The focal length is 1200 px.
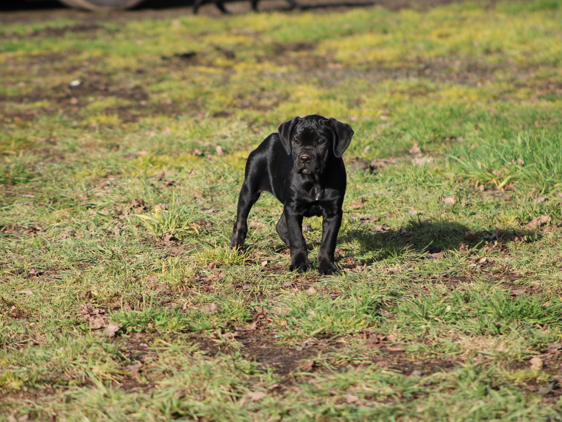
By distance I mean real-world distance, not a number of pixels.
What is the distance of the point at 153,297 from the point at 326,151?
5.36 ft

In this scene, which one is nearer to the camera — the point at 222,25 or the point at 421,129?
the point at 421,129

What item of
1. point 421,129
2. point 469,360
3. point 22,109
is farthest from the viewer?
point 22,109

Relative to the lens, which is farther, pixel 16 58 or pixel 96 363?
pixel 16 58

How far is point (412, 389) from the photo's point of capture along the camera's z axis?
252 inches

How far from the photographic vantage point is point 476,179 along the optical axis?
1291 centimetres

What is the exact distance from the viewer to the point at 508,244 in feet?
33.5

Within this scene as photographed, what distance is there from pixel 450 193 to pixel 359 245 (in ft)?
7.42

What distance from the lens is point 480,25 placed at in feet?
85.2

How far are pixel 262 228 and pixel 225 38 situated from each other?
15840 mm

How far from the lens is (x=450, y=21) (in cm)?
2720

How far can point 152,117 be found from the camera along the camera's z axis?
727 inches

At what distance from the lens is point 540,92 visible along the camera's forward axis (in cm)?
1887

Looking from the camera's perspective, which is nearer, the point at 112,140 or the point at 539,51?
the point at 112,140

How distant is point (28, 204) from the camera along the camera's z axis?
12453mm

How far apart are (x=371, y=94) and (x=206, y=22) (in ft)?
36.0

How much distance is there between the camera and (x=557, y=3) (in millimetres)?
28509

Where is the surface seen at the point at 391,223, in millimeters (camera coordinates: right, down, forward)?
(1045, 116, 11382)

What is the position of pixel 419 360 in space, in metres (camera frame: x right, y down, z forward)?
(0.81, 0.88, 7.06)

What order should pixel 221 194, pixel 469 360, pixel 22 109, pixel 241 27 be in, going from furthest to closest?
1. pixel 241 27
2. pixel 22 109
3. pixel 221 194
4. pixel 469 360

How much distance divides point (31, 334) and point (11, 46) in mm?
19084

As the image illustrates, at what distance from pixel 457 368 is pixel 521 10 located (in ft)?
74.6

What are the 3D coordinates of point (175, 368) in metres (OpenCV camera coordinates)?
(-0.61, 0.91, 6.94)
